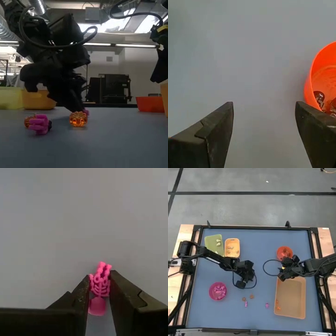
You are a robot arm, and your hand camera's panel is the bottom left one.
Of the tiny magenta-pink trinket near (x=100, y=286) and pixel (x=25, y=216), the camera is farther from pixel (x=25, y=216).
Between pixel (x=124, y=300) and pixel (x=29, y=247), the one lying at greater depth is pixel (x=29, y=247).
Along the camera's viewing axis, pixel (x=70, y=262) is 4.5 inches out.
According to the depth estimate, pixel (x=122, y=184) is 5.2 inches from the camera.
